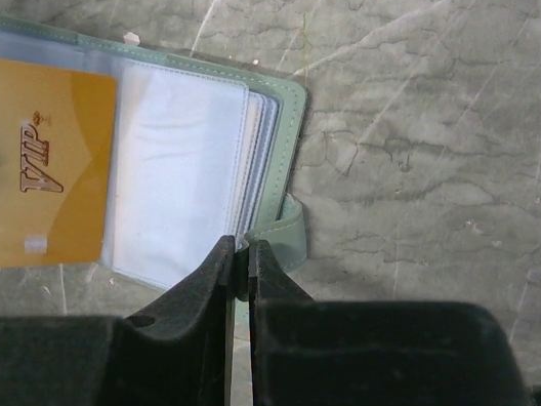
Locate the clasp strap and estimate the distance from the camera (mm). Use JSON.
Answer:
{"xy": [285, 237], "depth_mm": 160}

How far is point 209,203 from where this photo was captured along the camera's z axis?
0.535 ft

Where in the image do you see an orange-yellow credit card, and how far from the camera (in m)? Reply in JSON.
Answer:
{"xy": [33, 159], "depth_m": 0.154}

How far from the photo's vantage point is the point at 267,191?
0.519 ft

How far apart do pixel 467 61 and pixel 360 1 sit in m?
0.04

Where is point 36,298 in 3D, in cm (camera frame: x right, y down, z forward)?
(-13.0, 5.3, 22.0)

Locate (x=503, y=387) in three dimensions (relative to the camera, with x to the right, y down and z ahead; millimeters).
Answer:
(17, 14, 30)

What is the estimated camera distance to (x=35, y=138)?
152 mm

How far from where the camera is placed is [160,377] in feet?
0.16

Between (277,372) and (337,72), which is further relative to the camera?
(337,72)

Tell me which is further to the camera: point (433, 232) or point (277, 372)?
point (433, 232)

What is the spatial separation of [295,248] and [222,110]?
0.06m

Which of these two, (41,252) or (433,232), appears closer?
(433,232)

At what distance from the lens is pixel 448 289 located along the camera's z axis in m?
0.15

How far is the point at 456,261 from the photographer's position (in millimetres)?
147

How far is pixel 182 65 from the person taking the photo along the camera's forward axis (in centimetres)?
15.8

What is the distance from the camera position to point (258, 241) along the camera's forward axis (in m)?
0.14

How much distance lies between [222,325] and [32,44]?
165mm

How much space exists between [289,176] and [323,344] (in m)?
0.13
